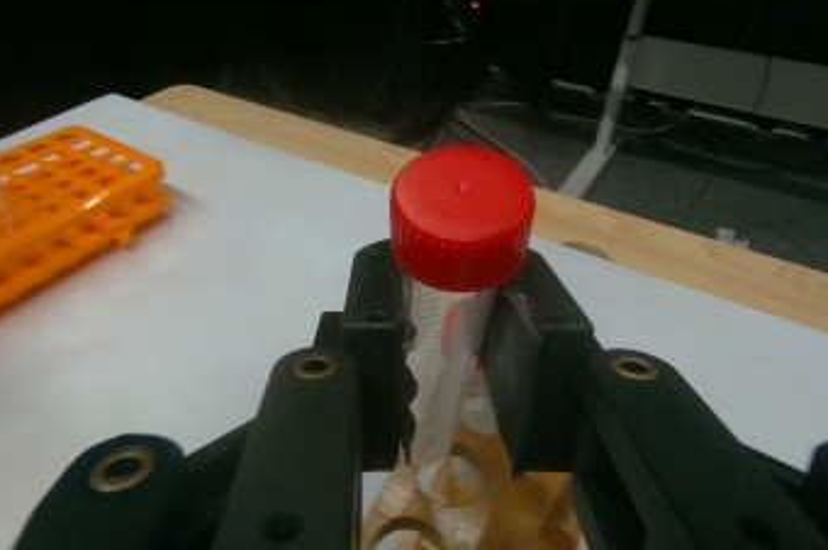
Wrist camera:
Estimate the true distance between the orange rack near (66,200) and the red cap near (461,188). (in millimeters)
373 mm.
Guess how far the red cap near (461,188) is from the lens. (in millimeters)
78 mm.
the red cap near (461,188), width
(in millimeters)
20 mm.
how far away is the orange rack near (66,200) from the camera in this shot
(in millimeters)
366 mm.
